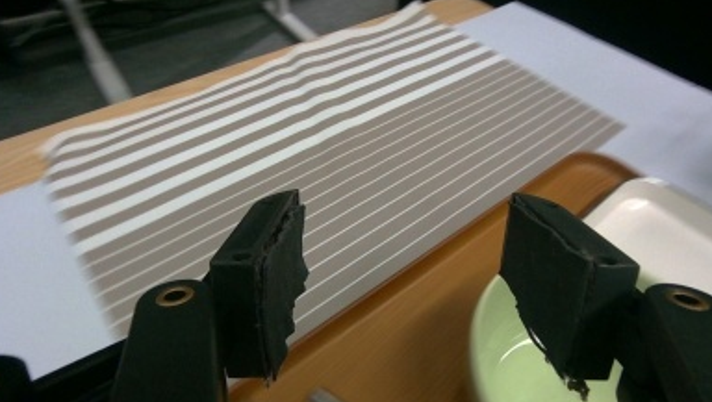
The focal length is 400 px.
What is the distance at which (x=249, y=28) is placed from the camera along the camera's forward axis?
1694 mm

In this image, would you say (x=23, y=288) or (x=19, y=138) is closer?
(x=23, y=288)

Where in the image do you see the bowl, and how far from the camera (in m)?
(514, 376), 0.220 m

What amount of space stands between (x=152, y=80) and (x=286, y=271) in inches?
62.04

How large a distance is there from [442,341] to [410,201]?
0.368 ft

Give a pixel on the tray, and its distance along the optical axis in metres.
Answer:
[410,341], 0.231 metres

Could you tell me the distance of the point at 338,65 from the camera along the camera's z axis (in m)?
0.428

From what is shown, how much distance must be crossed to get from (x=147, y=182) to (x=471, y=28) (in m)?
0.412

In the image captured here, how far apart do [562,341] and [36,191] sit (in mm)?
348

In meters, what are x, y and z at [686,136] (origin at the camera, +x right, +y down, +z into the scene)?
(0.324, -0.064, 0.382)

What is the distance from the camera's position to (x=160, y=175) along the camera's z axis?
312 mm

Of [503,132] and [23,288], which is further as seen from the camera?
[503,132]

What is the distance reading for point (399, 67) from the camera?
43.1 cm

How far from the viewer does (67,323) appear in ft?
0.756

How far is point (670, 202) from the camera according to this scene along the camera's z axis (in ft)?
1.010

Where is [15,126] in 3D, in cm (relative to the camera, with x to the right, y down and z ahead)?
(-105.2, -22.9, 126.3)

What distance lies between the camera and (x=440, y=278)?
260 millimetres

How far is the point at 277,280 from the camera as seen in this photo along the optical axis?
80mm

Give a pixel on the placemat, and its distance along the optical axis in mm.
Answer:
[329,143], 346 mm

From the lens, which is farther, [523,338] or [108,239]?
[108,239]
